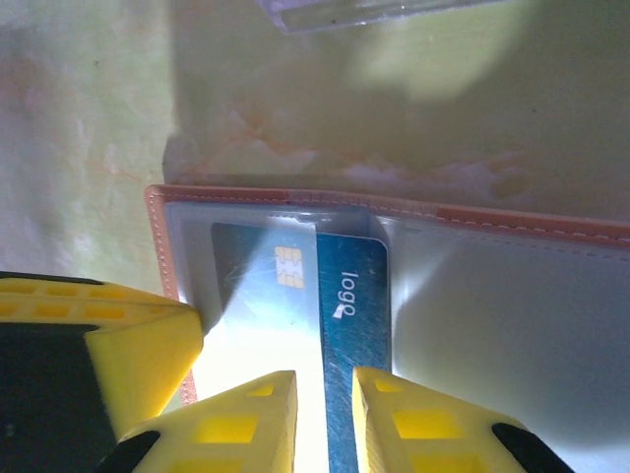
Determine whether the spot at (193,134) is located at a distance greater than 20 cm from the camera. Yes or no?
no
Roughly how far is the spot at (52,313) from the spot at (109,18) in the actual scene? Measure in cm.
9.6 cm
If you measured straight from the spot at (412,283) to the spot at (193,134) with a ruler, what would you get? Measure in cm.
8.1 cm
